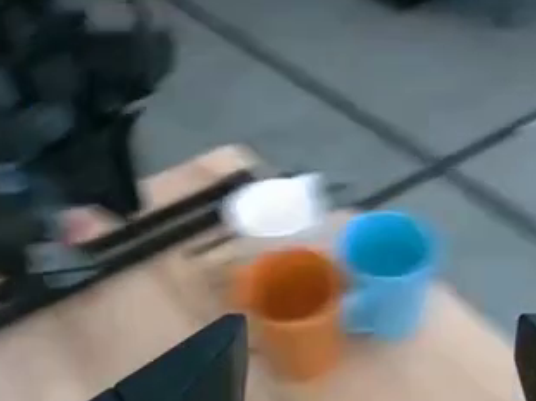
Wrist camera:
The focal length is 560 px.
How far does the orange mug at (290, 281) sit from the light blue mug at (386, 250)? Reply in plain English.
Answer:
Close to 9.6cm.
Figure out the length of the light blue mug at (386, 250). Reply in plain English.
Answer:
It's 11.8cm long.
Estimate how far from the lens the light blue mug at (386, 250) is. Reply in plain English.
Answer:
Estimated at 53.0cm.
